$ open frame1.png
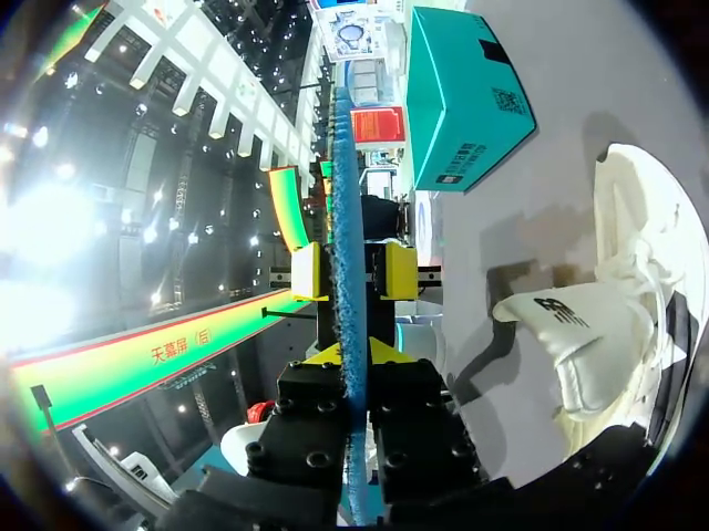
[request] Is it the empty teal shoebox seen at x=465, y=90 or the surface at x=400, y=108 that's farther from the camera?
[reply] surface at x=400, y=108
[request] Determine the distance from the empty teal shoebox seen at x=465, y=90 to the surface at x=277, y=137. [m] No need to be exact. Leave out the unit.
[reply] 8.5
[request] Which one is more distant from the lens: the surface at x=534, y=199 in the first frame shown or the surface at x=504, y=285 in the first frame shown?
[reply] surface at x=504, y=285 in the first frame shown
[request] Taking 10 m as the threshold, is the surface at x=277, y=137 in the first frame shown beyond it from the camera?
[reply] No.
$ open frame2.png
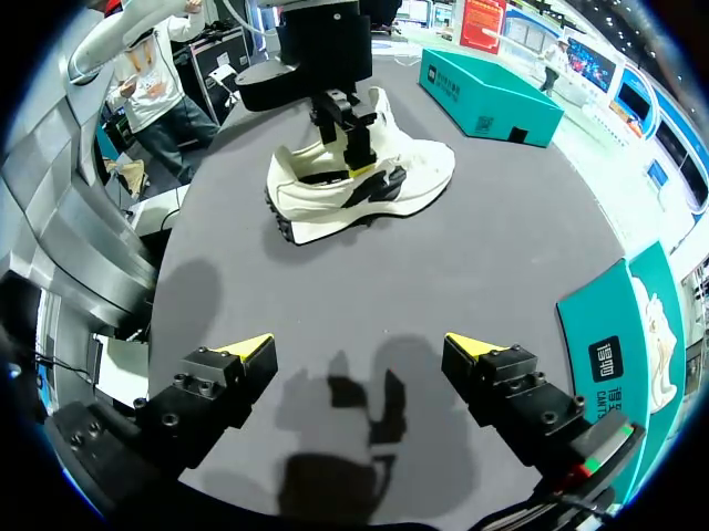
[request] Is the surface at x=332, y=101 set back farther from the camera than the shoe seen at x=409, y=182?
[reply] No.
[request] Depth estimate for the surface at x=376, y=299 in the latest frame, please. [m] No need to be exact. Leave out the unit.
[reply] 0.3
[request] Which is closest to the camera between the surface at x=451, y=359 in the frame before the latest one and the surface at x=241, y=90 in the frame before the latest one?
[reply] surface at x=451, y=359 in the frame before the latest one
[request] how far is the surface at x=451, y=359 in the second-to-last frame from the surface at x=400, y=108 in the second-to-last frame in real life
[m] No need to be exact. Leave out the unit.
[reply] 7.7
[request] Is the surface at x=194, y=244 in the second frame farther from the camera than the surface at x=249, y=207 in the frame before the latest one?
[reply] No.
